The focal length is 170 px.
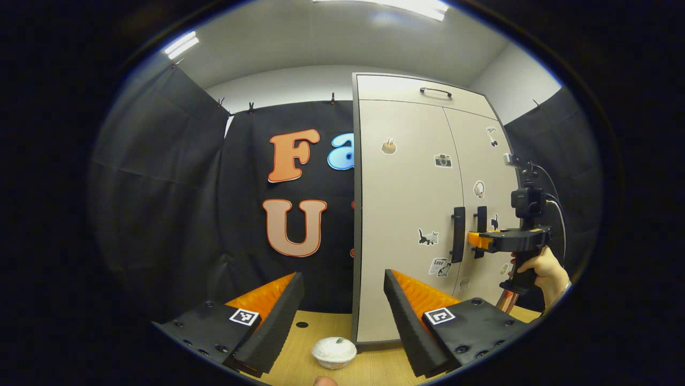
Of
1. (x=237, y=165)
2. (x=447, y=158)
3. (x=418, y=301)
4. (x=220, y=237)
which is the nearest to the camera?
(x=418, y=301)

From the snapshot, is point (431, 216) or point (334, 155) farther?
point (334, 155)

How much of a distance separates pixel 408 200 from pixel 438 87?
1.621ft

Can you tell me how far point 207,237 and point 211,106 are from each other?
0.839 m

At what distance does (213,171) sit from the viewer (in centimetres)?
73.1

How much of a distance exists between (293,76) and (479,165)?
1940 mm

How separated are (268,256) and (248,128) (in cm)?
88.3

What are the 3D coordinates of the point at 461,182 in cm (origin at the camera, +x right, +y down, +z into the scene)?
(30.7, -3.7, 35.9)

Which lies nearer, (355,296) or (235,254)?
(355,296)

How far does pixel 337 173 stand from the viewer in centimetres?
84.9

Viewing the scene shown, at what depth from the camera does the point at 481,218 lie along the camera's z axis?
0.309 meters

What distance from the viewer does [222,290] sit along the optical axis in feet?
1.924

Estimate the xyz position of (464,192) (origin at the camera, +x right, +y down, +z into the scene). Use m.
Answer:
(0.311, -0.008, 0.354)

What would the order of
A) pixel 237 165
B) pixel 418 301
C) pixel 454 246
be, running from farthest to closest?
pixel 237 165, pixel 454 246, pixel 418 301

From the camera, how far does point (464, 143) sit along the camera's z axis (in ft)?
1.221

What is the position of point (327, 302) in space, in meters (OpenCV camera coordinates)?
(-0.077, 0.651, 0.754)

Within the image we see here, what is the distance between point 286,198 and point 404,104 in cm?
70.9

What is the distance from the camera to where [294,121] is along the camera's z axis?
0.920 metres

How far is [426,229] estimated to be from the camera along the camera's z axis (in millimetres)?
355

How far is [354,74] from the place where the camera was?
0.459 metres

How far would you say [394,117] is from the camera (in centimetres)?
40.7

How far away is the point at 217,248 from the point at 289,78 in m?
1.889

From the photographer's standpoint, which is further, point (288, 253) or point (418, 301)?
point (288, 253)
